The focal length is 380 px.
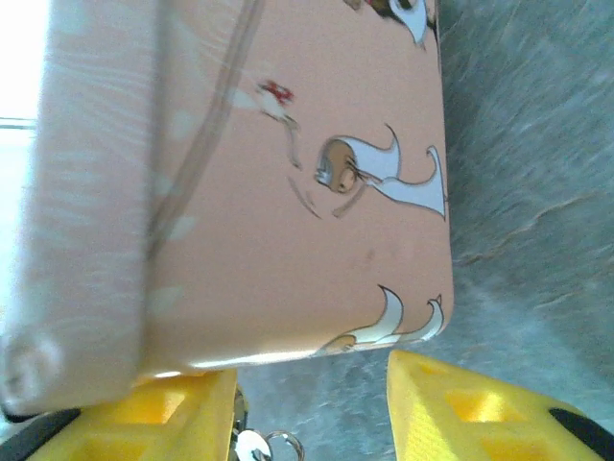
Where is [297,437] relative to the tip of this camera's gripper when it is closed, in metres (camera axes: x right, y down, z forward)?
(-0.008, 0.090, 0.129)

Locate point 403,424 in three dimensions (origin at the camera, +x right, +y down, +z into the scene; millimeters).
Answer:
(20, 42, 79)

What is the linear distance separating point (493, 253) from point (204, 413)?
0.089 meters

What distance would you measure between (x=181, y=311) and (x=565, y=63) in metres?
0.104

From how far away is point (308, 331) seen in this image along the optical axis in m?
0.078

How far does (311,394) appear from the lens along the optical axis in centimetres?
20.5

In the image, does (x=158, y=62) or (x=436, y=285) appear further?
(x=436, y=285)

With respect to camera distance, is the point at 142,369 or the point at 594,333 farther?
the point at 594,333

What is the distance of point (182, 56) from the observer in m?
0.069

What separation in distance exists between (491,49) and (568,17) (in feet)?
0.063

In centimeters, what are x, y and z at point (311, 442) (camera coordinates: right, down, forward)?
(0.0, 12.1, 21.0)

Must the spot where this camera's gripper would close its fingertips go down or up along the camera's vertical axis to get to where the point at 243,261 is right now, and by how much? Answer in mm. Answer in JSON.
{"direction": "up", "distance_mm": 29}

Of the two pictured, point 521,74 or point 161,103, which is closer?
point 161,103

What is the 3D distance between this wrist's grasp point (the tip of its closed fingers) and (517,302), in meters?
0.062

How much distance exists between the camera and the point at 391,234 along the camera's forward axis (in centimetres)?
9.1

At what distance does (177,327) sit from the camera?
65mm

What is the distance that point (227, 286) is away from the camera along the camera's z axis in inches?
2.76

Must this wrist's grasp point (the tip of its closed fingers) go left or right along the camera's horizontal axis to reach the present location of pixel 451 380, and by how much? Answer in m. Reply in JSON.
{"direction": "right", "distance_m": 0.027}

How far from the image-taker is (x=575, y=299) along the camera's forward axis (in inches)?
3.70

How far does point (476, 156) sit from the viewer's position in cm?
11.2

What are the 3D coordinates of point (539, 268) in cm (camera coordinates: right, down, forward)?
(6.2, 1.1, 10.1)

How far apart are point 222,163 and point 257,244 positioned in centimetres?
1.7

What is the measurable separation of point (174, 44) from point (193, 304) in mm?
48

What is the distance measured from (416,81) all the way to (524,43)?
3.0cm

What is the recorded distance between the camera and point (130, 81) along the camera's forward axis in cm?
6.4
